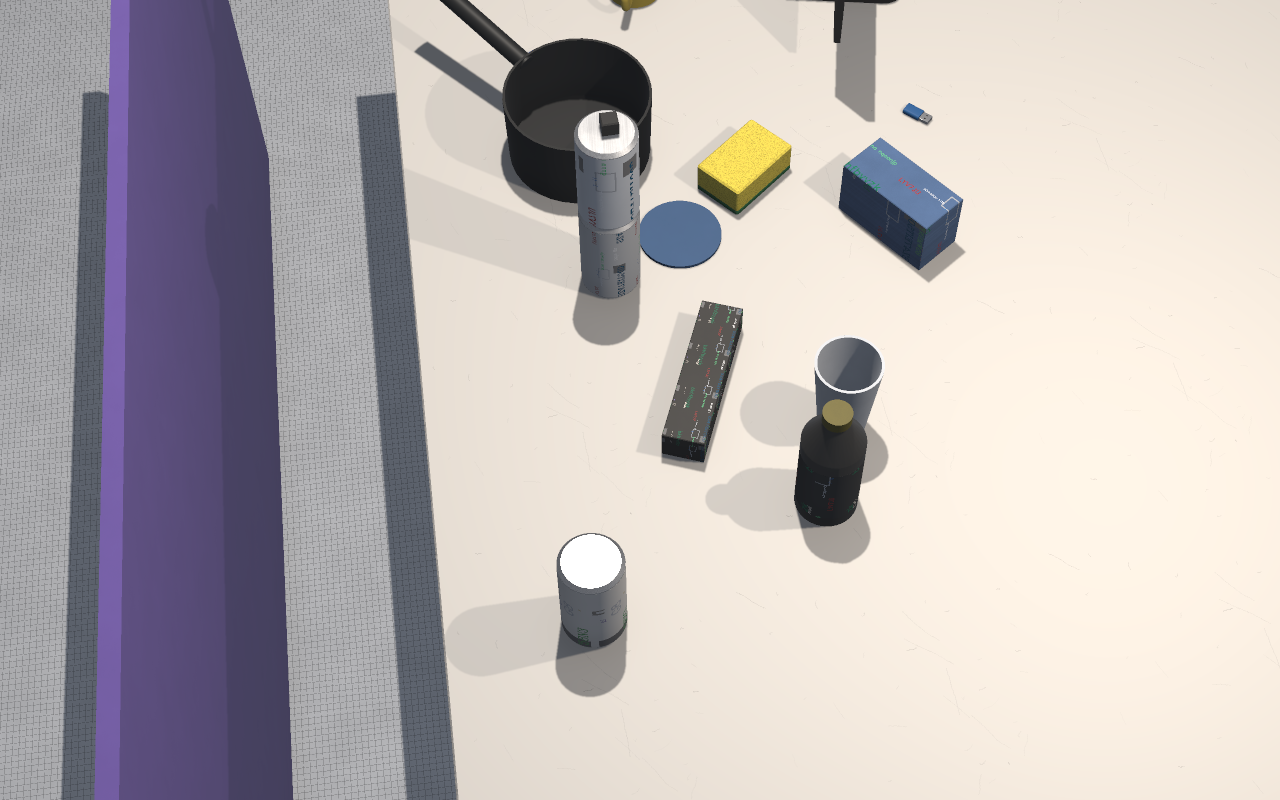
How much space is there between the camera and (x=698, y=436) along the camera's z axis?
2028 millimetres

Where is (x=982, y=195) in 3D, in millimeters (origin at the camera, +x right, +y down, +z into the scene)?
(394, -235, 2247)

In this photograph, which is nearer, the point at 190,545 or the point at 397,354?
the point at 190,545

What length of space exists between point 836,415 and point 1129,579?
0.357 metres

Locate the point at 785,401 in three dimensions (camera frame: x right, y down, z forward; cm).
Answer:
(15.6, 0.2, 209.5)

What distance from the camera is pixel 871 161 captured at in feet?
7.147

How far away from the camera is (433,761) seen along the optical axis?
8.788 ft

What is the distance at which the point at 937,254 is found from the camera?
7.212 feet

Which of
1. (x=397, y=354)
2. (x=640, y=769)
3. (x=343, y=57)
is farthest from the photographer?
(x=343, y=57)

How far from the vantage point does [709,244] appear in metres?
2.207

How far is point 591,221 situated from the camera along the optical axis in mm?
2062

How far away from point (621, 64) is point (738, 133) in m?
0.159

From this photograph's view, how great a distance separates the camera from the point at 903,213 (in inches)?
84.32

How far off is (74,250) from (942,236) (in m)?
1.600

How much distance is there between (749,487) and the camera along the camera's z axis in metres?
2.037

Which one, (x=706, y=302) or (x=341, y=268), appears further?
(x=341, y=268)

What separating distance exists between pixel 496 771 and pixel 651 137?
0.806m

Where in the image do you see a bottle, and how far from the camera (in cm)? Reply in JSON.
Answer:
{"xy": [830, 465], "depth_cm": 191.3}
